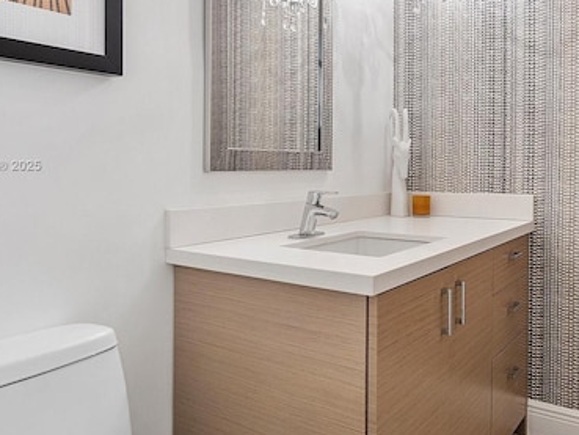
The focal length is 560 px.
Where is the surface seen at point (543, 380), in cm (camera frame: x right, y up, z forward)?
(104, -66, 224)

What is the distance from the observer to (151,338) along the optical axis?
1539 mm

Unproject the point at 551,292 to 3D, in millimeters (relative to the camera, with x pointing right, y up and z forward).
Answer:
(1060, -304, 2194)

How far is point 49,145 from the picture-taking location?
4.17 ft

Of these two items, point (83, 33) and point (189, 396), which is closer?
point (83, 33)

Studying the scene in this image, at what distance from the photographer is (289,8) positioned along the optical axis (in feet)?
6.19

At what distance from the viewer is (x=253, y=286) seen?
1.39 m

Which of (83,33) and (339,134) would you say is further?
(339,134)

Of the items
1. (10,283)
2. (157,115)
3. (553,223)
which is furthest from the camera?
(553,223)

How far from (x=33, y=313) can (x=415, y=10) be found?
2.00 metres

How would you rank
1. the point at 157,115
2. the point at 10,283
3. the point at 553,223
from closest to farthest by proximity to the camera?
1. the point at 10,283
2. the point at 157,115
3. the point at 553,223

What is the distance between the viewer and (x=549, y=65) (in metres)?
2.11

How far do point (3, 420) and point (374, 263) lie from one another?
0.77 metres

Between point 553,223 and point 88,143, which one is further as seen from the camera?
point 553,223

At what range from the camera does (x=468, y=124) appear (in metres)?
2.34

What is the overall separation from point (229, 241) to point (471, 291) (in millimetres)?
741

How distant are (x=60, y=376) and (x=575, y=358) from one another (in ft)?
6.15

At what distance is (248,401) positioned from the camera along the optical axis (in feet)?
4.69

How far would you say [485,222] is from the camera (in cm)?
222

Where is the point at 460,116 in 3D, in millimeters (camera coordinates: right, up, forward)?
(754, 442, 2361)

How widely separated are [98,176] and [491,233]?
1.23 m

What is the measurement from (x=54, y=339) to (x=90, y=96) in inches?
21.6

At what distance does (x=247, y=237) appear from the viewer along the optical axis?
1.75 metres
